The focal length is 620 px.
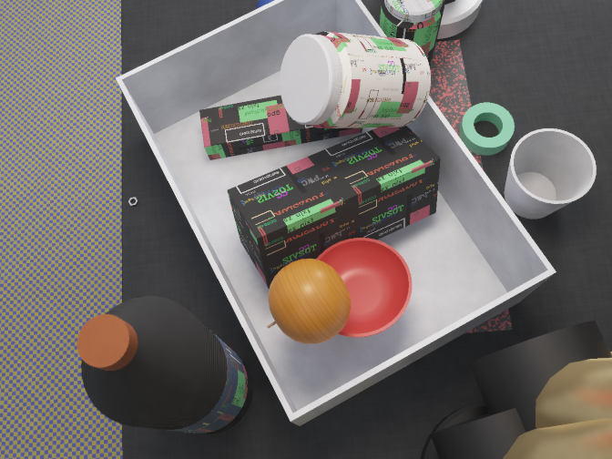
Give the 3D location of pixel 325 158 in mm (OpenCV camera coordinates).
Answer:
(20, -70, 621)

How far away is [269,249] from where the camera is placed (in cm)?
57.6

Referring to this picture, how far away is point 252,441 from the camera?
0.624m

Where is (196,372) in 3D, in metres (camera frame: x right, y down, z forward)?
(-0.072, 0.094, 0.410)

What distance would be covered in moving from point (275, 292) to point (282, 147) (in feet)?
0.804

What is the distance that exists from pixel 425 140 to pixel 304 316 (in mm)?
253

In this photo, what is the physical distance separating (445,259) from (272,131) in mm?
235

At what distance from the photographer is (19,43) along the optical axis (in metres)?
1.552

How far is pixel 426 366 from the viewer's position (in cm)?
63.9

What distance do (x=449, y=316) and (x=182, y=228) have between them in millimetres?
307

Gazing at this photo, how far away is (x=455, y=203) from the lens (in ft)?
2.193

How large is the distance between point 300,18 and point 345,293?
332 millimetres

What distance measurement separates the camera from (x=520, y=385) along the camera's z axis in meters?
0.480

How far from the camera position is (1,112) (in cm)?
148.8

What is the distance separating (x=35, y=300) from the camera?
1327 millimetres

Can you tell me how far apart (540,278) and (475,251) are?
0.134 metres

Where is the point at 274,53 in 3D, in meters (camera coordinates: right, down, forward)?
(-0.036, -0.205, 0.724)

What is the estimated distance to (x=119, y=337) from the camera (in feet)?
1.146
